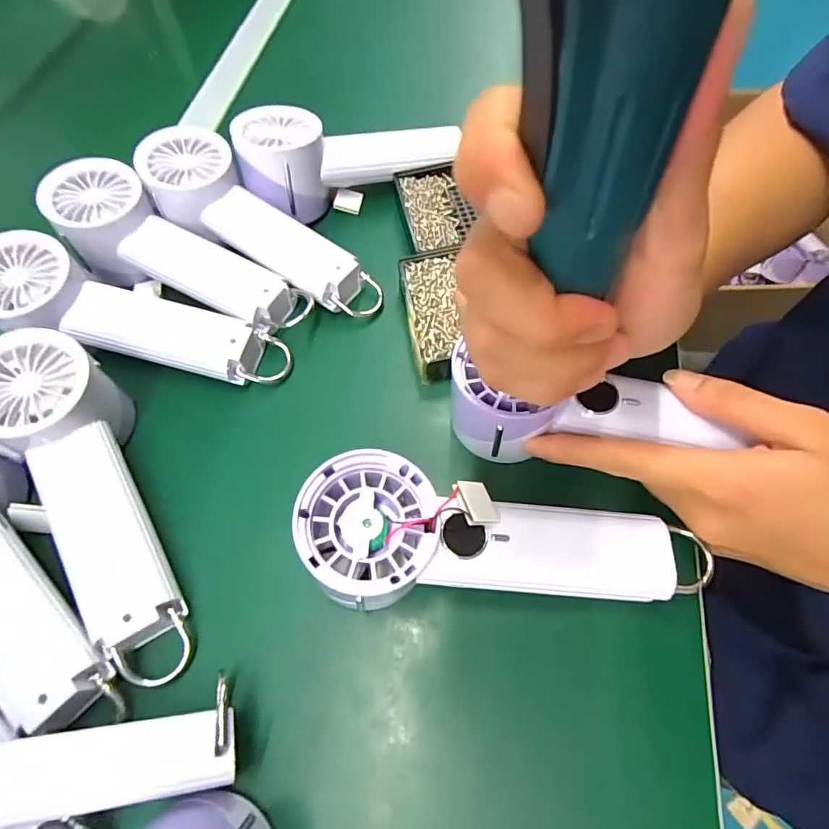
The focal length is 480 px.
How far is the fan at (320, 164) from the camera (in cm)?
38.0
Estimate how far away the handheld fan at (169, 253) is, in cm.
34.0
